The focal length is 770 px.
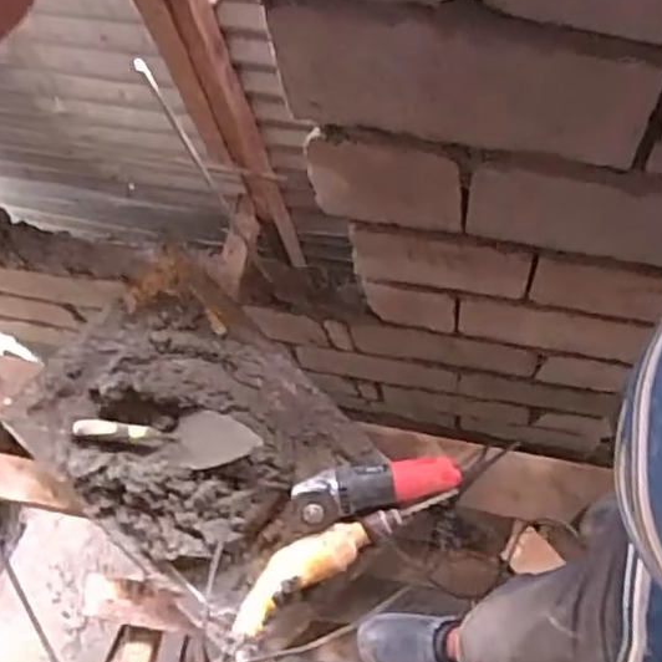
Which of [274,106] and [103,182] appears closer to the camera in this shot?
[274,106]

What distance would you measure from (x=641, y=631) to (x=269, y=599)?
2.269ft

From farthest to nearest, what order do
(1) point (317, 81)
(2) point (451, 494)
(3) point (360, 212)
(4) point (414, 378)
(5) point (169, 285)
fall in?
1. (4) point (414, 378)
2. (5) point (169, 285)
3. (2) point (451, 494)
4. (3) point (360, 212)
5. (1) point (317, 81)

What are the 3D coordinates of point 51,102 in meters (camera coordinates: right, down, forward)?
(-0.489, -0.402, 1.490)

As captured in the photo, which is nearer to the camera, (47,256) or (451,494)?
(451,494)

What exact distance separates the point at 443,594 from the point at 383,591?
101 millimetres

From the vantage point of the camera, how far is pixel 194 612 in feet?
4.129

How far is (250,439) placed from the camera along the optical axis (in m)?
1.247

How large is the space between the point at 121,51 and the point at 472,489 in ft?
2.948

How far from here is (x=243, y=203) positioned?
1576 mm

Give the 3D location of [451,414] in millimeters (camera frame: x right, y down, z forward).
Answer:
(335, 235, 2110)

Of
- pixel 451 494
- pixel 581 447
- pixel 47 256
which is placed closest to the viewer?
pixel 451 494

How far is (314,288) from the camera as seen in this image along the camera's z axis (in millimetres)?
1560

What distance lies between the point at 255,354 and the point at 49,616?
1365 millimetres

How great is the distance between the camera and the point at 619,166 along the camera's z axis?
88.3cm

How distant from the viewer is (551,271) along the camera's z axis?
1156 mm

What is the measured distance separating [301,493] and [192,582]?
241 mm

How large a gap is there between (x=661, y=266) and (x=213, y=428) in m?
0.742

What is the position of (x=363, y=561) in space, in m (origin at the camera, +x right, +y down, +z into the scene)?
(0.055, 0.385, 1.262)

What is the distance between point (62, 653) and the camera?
7.271 ft

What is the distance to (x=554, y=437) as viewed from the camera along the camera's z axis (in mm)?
2201

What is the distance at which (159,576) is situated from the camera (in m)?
1.310

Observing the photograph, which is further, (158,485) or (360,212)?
(158,485)
